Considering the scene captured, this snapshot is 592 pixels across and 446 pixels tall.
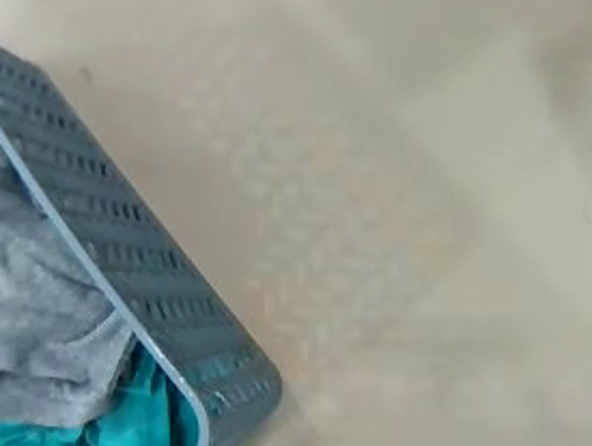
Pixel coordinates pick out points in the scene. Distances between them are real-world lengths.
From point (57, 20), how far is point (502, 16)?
288 mm

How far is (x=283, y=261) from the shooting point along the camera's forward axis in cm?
43.7

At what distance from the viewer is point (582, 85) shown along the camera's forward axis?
0.391 m

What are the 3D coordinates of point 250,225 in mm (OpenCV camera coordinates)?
(-26, 1, 444)

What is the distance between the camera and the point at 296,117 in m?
0.439

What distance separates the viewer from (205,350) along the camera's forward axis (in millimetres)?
368

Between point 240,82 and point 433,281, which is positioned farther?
point 240,82

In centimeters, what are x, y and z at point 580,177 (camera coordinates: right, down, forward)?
(14.8, -2.3, 39.0)

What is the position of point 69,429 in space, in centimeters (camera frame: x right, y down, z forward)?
(-12.9, 11.6, 41.8)

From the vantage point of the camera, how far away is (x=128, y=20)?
47.7cm

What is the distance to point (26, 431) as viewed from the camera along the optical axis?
16.55 inches

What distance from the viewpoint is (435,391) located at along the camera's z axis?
0.408 m

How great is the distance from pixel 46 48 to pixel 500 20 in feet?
0.962

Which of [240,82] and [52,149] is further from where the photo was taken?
[240,82]

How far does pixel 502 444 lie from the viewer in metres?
0.396

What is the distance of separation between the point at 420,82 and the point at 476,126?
0.129 ft

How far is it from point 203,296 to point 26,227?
0.103 m

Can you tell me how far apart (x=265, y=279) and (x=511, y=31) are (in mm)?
194

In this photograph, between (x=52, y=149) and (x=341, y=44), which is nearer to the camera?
(x=52, y=149)

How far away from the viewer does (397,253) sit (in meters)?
0.418

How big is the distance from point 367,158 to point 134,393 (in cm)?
18.1
